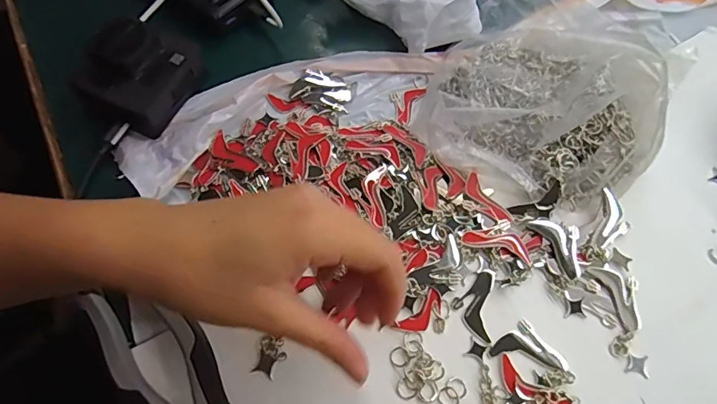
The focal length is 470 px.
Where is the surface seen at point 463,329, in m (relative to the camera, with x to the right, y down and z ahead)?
(0.068, 0.083, 0.306)

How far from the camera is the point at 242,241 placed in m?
0.206

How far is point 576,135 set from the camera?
1.131ft

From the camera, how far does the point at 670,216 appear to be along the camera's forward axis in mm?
346

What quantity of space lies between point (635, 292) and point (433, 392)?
0.153 m

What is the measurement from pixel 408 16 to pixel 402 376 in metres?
0.274

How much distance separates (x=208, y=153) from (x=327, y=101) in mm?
103

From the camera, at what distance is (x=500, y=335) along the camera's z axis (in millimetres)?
305

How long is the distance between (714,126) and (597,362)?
0.228 meters

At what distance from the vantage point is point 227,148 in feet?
1.162

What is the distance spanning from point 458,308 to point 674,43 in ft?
1.073

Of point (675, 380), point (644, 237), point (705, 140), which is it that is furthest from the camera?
point (705, 140)

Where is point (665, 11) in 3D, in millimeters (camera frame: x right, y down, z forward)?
(284, -176, 437)

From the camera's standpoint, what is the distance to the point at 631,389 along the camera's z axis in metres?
0.293

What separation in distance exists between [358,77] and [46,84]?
258mm

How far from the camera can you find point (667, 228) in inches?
13.45

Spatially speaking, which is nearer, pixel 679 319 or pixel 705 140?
pixel 679 319

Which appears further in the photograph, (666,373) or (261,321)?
(666,373)

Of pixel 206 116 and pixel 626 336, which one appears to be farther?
pixel 206 116

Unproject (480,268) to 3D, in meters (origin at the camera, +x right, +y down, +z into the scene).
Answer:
(0.084, 0.046, 0.324)

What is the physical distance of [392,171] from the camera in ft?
1.145

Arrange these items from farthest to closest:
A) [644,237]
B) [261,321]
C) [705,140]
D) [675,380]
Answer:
[705,140], [644,237], [675,380], [261,321]

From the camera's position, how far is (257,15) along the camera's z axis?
16.31 inches
